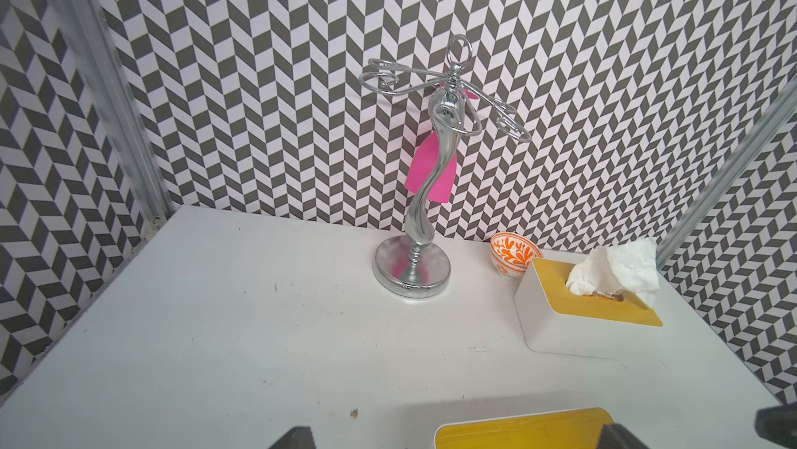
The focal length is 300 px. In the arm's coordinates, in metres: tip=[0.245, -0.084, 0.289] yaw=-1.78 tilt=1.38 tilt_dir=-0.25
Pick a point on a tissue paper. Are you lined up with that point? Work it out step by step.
Tissue paper: pixel (616, 269)
Spot straight below the gripper: below the picture
Offset right in the picture ≈ 0.300 m
Offset up in the picture ≈ 0.310 m
Picture right, in the arm's axes = (cos(yaw), sin(yaw)) = (cos(-1.78), sin(-1.78)) = (-0.208, -0.978)
Picture up, in the arm's axes = (-sin(yaw), cos(yaw)) = (0.978, -0.208)
Move = offset right * picture right + offset up * picture up = 0.300 * (-0.208, -0.978) + 0.310 * (0.978, -0.208) = (0.241, -0.358) m
Goal = tip + move = (0.245, -0.084) + (0.241, -0.358) = (0.486, -0.442) m
Length of the move = sqrt(0.241^2 + (-0.358)^2) = 0.432 m
Lined up (within 0.02 m)? 0.432 >= 0.02, so no
